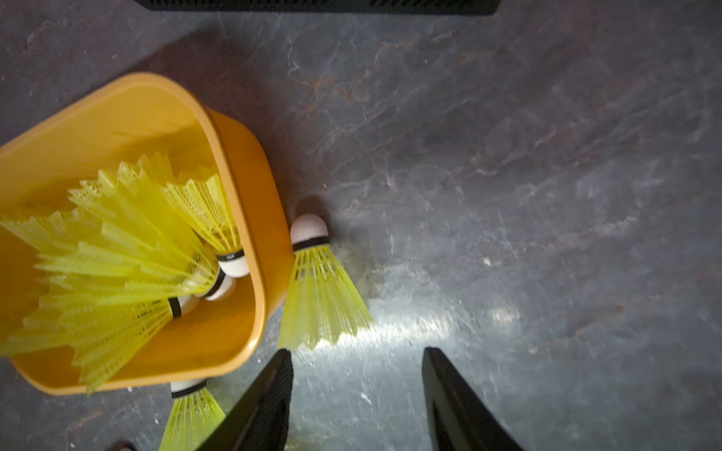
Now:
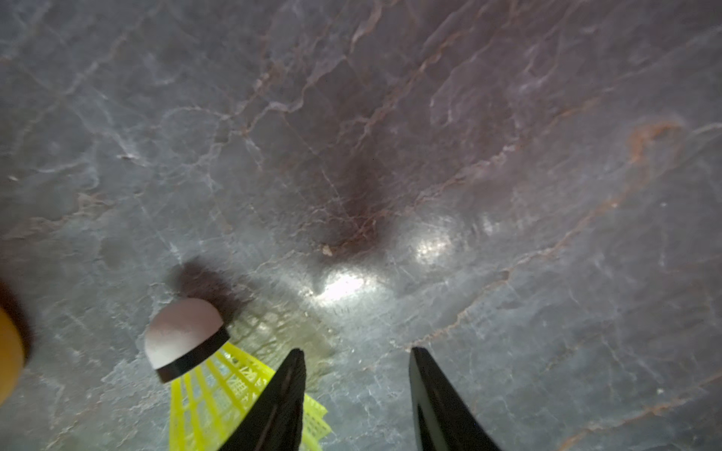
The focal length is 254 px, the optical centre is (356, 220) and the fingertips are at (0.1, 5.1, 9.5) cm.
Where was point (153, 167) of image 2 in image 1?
[399, 192]
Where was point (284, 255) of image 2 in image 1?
[457, 258]
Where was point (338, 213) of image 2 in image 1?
[501, 238]
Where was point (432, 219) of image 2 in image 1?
[566, 255]
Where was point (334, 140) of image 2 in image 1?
[510, 195]
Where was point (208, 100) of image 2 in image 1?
[442, 163]
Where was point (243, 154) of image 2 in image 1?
[452, 194]
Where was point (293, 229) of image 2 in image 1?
[469, 242]
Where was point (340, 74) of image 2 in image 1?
[523, 161]
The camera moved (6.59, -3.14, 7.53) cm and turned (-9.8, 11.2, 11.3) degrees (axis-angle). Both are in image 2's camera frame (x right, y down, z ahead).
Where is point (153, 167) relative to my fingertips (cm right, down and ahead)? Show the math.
Match in image 1: (399, 192)
Lens distortion: small
With the camera's turn undone = (399, 192) rotated by (9.8, -11.2, -11.3) degrees = (339, 144)
Parallax in x = 339 - 153 = 186 px
Pixels from centre = 339 - 356 = -17 px
Depth = (focal length * move right - pixels from centre * move ahead) / parallax = (254 * 6.59 - (-17) * 7.53) / 186 = (1673.86 - (-128.01)) / 186 = 1801.87 / 186 = 9.7 cm
Right of the camera = (x - centre x) * depth / focal length = (153 - 356) * 9.7 / 254 = -7.8 cm
Down from the camera = (y - centre y) * depth / focal length = (167 - 220) * 9.7 / 254 = -2.0 cm
From the fingertips = (right, down, depth) - fingertips = (-7.8, -2.0, 9.7) - (0.1, 5.1, 9.5) = (-7.9, -7.1, 0.2) cm
Between the fingers? no
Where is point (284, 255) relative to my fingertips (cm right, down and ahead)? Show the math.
Match in image 1: (457, 258)
Lens distortion: small
With the camera's turn undone = (457, 258) rotated by (9.8, -11.2, -11.3) degrees = (404, 199)
Parallax in x = 404 - 284 = 120 px
Pixels from centre = 404 - 356 = 48 px
Depth = (focal length * move right - pixels from centre * move ahead) / parallax = (254 * 6.59 - 48 * 7.53) / 120 = (1673.86 - 361.44) / 120 = 1312.42 / 120 = 10.9 cm
Right of the camera = (x - centre x) * depth / focal length = (284 - 356) * 10.9 / 254 = -3.1 cm
Down from the camera = (y - centre y) * depth / focal length = (255 - 220) * 10.9 / 254 = 1.5 cm
From the fingertips = (right, down, depth) - fingertips = (-3.1, 1.5, 10.9) - (0.1, 5.1, 9.5) = (-3.2, -3.6, 1.4) cm
Between the fingers? no
